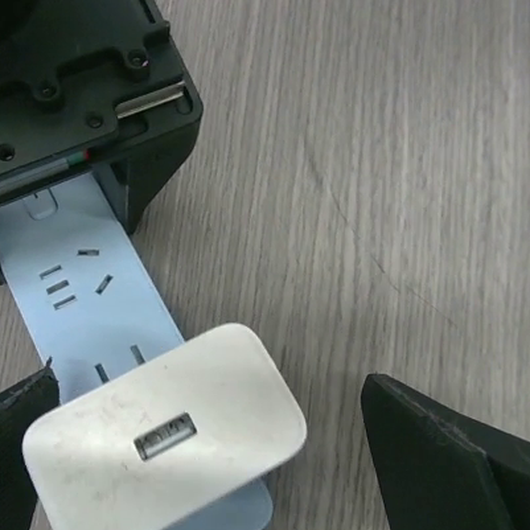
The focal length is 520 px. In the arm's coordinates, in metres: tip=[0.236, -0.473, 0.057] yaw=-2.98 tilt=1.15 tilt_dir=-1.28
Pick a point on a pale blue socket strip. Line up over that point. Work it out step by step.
Pale blue socket strip: at (78, 283)
Spot straight below the gripper: (215, 383)
Error right in the image ≈ -0.049 m
Error up in the image ≈ 0.036 m
Image right, in the arm's axes = (cos(yaw), sin(yaw)) = (cos(-2.98), sin(-2.98)) = (-0.987, -0.161)
Image up, in the arm's axes = (-sin(yaw), cos(yaw)) = (0.161, -0.987)
Move = error right * image right + error up * image up = -0.049 * (-0.987, -0.161) + 0.036 * (0.161, -0.987) = (0.054, -0.028) m
Goal = tip + move = (0.236, -0.473) + (0.054, -0.028) = (0.290, -0.501) m
Length of the move = sqrt(0.054^2 + (-0.028)^2) = 0.061 m
Lined up to begin with (within 0.02 m)? 0.061 >= 0.02, so no
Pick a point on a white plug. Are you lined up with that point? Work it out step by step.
White plug: at (164, 455)
Spot straight below the gripper: (215, 383)
Error right in the image ≈ 0.006 m (measured in the arm's xy plane; from this camera angle, the point appears left of the landing spot)
Error up in the image ≈ -0.019 m
Image right, in the arm's axes = (cos(yaw), sin(yaw)) = (cos(-2.98), sin(-2.98)) = (-0.987, -0.161)
Image up, in the arm's axes = (-sin(yaw), cos(yaw)) = (0.161, -0.987)
Move = error right * image right + error up * image up = 0.006 * (-0.987, -0.161) + (-0.019) * (0.161, -0.987) = (-0.009, 0.018) m
Goal = tip + move = (0.236, -0.473) + (-0.009, 0.018) = (0.227, -0.455) m
Length of the move = sqrt((-0.009)^2 + 0.018^2) = 0.02012 m
Lined up (within 0.02 m)? 0.02012 >= 0.02, so no
